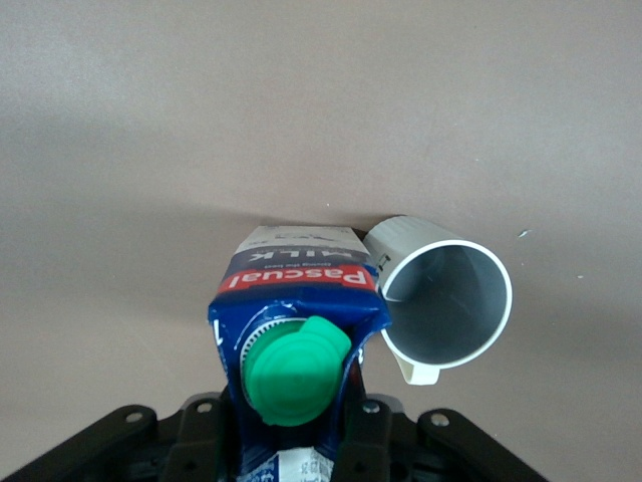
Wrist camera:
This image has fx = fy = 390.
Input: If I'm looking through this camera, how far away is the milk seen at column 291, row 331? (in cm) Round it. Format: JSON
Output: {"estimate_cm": 11}
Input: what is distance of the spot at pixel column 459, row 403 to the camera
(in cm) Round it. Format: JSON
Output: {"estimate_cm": 36}
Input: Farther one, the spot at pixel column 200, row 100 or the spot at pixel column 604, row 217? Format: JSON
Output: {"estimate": "spot at pixel column 604, row 217"}
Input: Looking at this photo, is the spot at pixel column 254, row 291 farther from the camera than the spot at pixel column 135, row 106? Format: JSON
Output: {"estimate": false}
